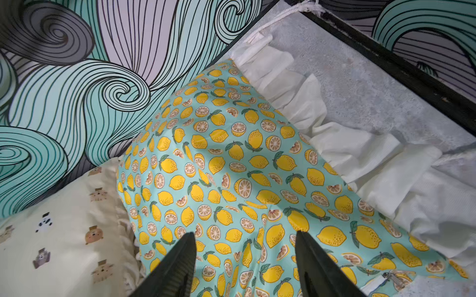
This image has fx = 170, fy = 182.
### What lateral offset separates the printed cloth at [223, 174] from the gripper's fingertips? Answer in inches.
left 0.8 inches

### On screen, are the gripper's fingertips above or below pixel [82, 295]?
above

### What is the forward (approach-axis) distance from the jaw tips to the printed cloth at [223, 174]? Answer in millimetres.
about 111 millimetres

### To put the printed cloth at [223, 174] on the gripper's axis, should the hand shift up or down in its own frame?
down

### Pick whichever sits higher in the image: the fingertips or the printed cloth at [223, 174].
the printed cloth at [223, 174]

